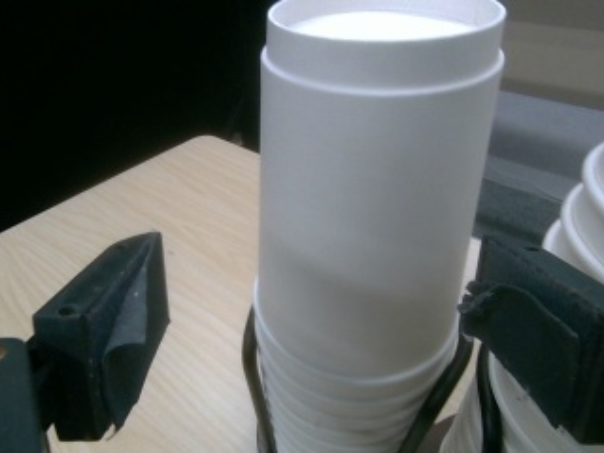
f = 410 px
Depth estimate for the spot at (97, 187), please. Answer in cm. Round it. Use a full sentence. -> The camera is separated from the spot at (97, 187) by 51 cm.
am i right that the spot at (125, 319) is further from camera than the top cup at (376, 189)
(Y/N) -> N.
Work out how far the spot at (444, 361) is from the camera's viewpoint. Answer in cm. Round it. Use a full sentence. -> In camera coordinates, the spot at (444, 361) has a depth of 16 cm.
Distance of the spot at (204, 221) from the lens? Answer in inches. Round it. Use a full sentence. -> The depth of the spot at (204, 221) is 18 in.
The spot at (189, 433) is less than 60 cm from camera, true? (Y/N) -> Y.
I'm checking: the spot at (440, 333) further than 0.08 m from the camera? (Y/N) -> Y.
